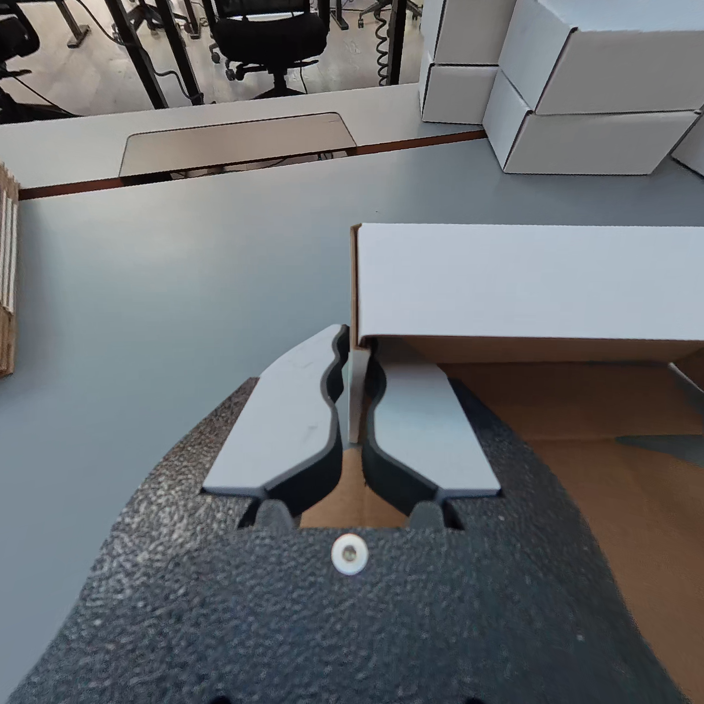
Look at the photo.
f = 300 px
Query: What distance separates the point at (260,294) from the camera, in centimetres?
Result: Around 22.4 cm
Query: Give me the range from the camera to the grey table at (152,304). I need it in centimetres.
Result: Around 21.8 cm
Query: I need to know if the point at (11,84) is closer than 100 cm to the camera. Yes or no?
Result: No
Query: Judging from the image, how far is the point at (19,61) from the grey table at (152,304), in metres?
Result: Around 4.024 m
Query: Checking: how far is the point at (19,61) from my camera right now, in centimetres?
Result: Around 236.6 cm
